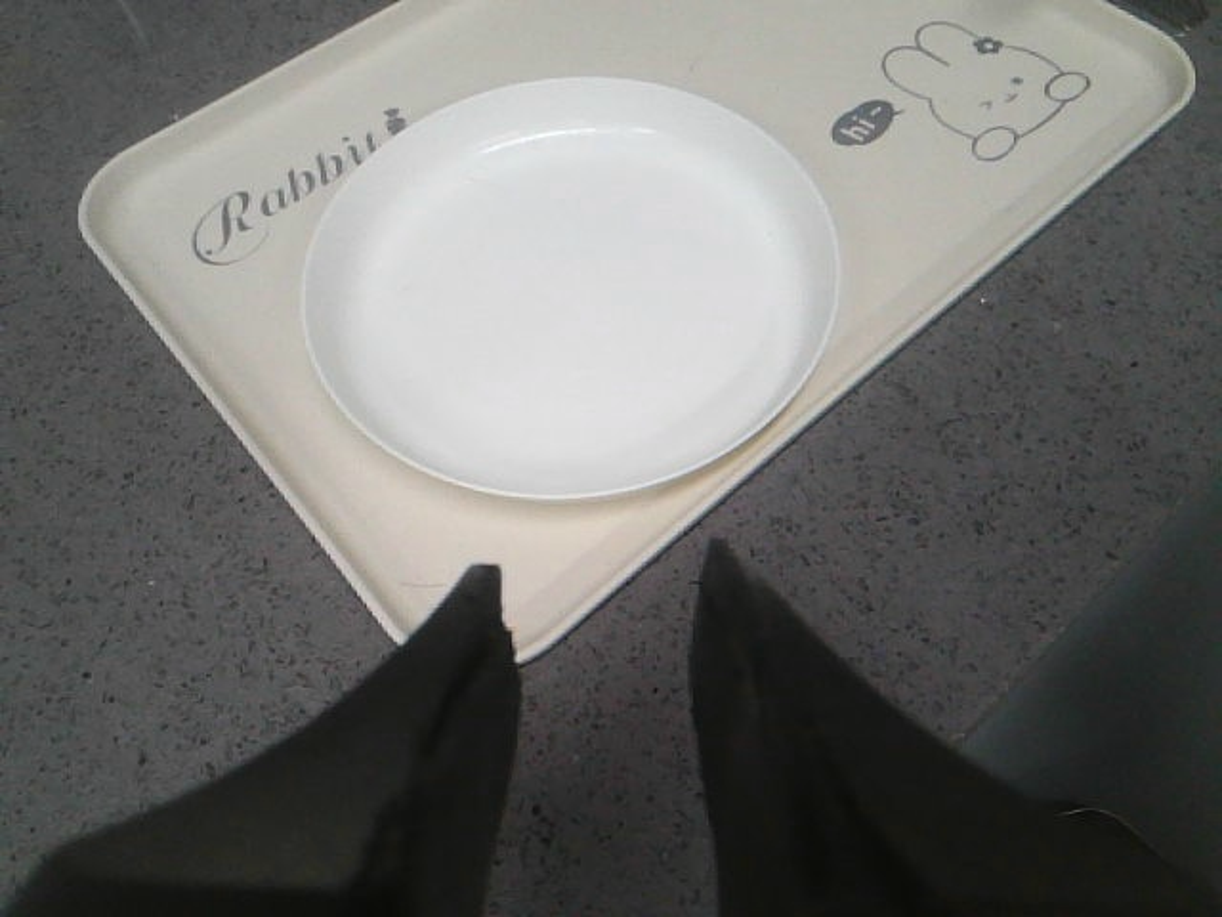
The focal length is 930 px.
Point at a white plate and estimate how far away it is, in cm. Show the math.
Location: (569, 285)
Edge pixels: (304, 288), (837, 288)
Apparent size = 837 - 304 = 533 px
True size ~ 18.2 cm
Distance from the camera = focal length * true size / apparent size = 930 * 18.2 / 533 = 31.8 cm
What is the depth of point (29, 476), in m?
0.31
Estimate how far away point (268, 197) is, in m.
0.37
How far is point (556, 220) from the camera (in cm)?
35.7
